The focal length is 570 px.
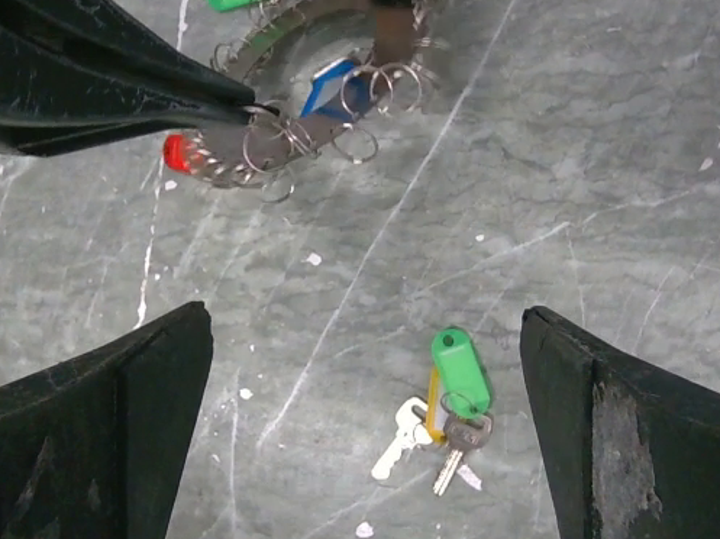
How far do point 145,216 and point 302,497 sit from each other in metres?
0.20

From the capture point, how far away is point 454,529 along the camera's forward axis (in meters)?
0.32

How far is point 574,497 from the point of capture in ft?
0.36

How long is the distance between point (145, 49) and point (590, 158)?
0.720 ft

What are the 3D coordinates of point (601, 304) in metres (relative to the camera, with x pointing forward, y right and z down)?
(0.290, 0.126, 0.018)

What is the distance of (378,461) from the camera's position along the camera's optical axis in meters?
0.33

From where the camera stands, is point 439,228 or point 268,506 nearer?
point 439,228

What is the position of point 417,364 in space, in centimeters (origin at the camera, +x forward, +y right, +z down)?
(32.3, 3.3, 5.3)

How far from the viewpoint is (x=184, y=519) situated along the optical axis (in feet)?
1.23

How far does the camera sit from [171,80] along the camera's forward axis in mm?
190

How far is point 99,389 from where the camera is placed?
94mm

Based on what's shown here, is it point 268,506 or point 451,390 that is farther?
point 268,506

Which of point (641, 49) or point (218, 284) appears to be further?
point (218, 284)

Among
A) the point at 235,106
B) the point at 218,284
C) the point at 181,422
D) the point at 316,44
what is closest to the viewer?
the point at 181,422

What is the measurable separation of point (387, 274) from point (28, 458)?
0.26m

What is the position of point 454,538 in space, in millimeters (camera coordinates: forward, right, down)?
(318, 52, 149)

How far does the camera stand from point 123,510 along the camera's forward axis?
0.337 feet

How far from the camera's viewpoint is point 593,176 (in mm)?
290

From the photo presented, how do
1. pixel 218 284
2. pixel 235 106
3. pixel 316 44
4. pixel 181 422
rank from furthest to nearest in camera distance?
1. pixel 218 284
2. pixel 316 44
3. pixel 235 106
4. pixel 181 422

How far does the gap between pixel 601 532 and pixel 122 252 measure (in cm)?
35.5

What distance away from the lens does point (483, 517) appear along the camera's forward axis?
0.31 meters

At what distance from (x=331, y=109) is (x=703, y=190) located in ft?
0.62

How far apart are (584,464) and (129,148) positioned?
35.9cm
